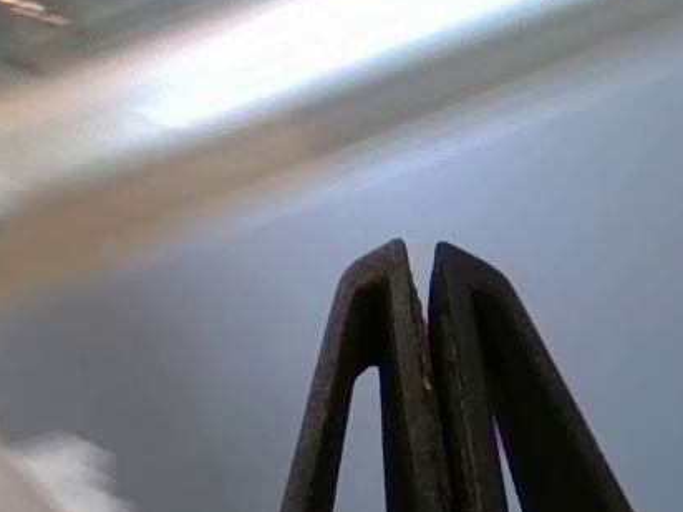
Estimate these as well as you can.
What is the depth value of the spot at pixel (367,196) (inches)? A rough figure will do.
19

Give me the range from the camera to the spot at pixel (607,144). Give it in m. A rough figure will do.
0.50

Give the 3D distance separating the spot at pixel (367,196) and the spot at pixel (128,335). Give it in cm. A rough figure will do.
13

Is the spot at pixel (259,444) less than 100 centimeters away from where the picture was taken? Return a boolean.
true

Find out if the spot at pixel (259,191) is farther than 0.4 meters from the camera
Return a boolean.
true

